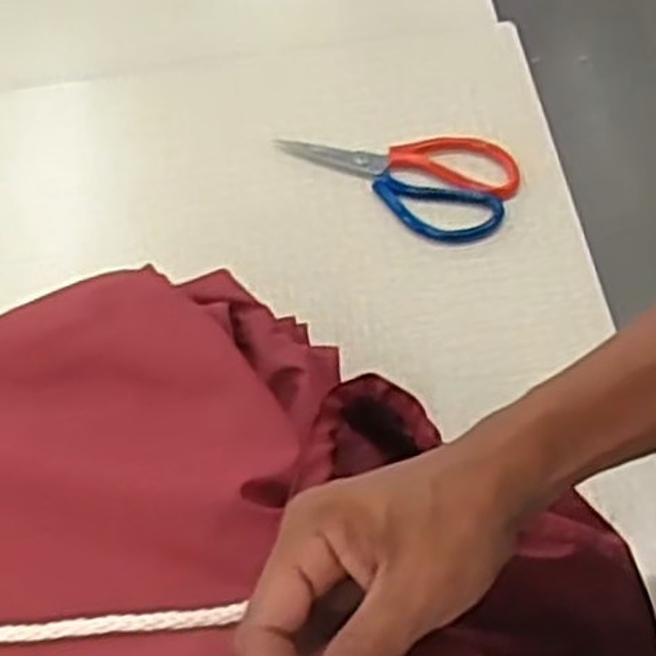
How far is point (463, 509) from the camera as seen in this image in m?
0.370

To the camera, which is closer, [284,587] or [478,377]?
[284,587]

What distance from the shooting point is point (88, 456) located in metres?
0.484

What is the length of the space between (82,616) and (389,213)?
40.8cm

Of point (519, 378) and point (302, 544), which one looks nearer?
point (302, 544)

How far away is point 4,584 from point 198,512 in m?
0.102

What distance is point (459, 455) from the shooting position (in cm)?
38.8

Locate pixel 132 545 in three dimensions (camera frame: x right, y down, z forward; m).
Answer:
(-0.090, 0.100, 0.465)

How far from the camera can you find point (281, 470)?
1.531ft

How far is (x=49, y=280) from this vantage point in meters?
0.779

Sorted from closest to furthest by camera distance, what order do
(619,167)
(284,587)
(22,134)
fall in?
(284,587) → (22,134) → (619,167)

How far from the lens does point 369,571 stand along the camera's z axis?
374mm

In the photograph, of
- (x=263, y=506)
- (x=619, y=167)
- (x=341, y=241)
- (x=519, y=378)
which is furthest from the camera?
(x=619, y=167)

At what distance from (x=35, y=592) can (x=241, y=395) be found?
13.2 cm

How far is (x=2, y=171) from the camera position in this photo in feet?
2.727

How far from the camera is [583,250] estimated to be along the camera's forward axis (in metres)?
0.736

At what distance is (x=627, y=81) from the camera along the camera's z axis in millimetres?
2057

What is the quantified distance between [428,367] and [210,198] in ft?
0.787

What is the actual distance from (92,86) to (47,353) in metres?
0.417

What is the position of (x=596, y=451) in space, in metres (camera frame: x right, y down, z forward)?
(0.107, 0.048, 0.398)

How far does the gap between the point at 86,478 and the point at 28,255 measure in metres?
0.353

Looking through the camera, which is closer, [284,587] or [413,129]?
[284,587]

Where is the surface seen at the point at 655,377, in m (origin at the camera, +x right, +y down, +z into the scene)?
(0.130, 0.019, 0.395)
